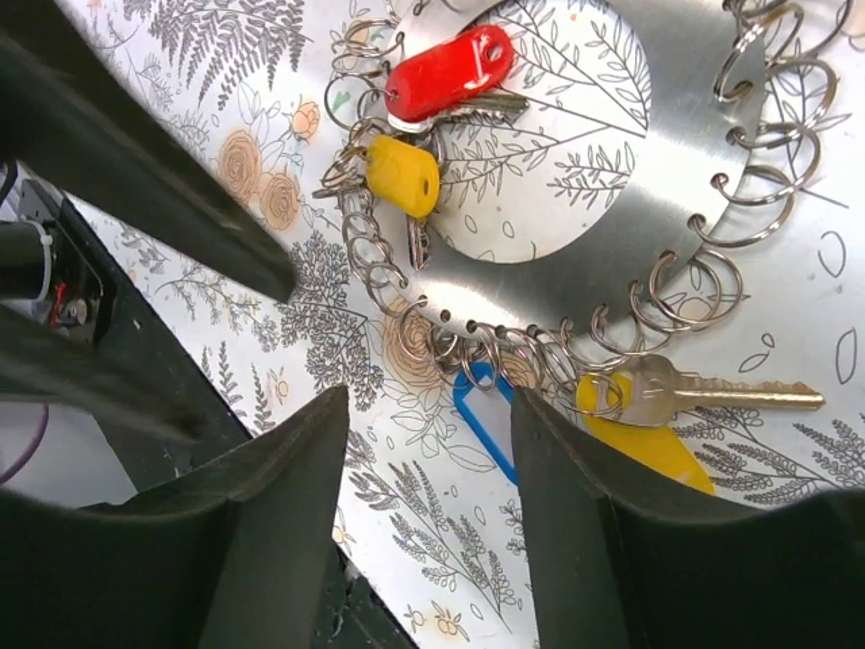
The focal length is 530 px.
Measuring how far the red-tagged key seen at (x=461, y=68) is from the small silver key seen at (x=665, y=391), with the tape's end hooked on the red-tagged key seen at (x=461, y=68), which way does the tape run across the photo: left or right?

right

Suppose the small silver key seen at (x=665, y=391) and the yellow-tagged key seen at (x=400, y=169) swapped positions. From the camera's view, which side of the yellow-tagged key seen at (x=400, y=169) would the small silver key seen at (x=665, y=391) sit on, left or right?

left

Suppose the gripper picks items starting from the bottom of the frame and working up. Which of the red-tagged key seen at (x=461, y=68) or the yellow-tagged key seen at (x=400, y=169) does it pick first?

the yellow-tagged key

